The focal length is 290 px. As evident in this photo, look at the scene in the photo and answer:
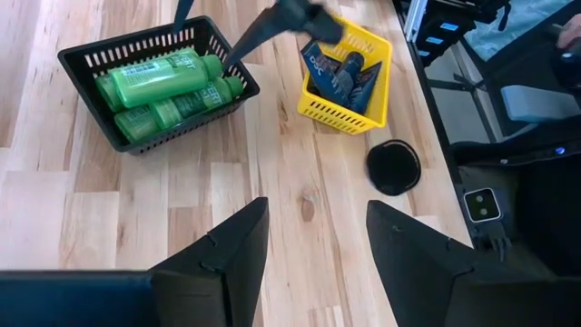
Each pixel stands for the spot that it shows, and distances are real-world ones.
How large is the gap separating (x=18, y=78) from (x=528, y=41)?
241.7cm

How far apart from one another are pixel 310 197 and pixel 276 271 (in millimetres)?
94

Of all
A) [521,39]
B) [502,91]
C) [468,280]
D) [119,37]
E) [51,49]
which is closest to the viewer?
[468,280]

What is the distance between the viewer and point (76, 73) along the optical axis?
0.264 metres

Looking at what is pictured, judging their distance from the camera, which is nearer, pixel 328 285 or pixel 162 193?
pixel 162 193

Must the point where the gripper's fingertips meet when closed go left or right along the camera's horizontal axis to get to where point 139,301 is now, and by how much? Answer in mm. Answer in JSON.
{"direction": "left", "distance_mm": 28}

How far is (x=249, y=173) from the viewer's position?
339 mm

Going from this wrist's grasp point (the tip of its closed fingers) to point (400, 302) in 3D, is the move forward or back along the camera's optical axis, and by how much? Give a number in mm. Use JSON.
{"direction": "back", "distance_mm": 30}

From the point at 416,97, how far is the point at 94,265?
493mm

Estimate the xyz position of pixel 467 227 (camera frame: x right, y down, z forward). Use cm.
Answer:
(25.5, 9.0, 42.7)

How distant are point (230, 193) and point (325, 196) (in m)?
0.117

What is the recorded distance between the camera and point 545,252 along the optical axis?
63.4cm

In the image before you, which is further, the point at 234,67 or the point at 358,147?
the point at 358,147

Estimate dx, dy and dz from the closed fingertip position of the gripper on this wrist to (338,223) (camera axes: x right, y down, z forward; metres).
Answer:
(0.045, 0.051, 0.247)

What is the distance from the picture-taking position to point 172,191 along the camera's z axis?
0.994 ft

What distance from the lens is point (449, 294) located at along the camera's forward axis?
0.194 feet

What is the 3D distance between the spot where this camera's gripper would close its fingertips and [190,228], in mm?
222

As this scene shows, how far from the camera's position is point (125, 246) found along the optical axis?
27.1 cm

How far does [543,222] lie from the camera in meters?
0.639

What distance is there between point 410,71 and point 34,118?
526 mm

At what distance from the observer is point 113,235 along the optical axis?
27.0 cm

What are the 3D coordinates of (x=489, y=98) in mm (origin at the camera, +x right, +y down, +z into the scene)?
(1381, -473, 2040)

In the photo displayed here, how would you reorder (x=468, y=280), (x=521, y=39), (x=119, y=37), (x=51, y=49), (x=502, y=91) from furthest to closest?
(x=521, y=39) → (x=502, y=91) → (x=51, y=49) → (x=119, y=37) → (x=468, y=280)

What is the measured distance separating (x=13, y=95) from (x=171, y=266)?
1.124ft

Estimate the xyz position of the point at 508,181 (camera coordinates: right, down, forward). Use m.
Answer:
(0.540, 0.037, 0.727)

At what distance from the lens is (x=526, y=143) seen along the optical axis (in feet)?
2.382

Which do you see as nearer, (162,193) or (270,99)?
(162,193)
